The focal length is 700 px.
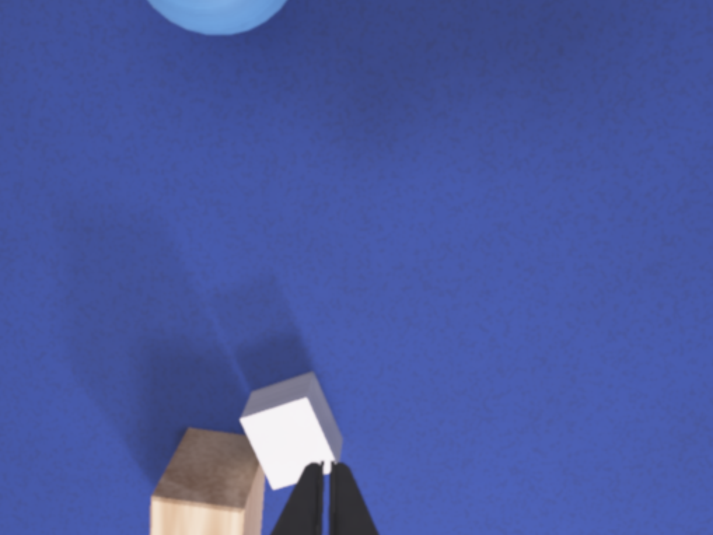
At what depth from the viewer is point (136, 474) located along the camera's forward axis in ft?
1.202

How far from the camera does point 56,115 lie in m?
0.312

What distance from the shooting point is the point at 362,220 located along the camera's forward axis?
319mm

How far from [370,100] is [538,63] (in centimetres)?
7.2

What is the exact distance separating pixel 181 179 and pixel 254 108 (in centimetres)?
4.7

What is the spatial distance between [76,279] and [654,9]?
0.283 m

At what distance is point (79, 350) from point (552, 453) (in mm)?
238

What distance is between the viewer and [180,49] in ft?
0.987

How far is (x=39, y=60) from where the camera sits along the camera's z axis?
305 millimetres

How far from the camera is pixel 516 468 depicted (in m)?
0.353

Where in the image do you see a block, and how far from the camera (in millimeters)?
(292,429), 323 millimeters

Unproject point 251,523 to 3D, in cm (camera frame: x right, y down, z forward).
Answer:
(-4.9, 11.9, 32.9)

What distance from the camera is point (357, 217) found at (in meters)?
0.319

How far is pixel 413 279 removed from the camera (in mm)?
326

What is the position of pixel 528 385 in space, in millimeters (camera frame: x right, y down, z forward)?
(81, 56, 339)
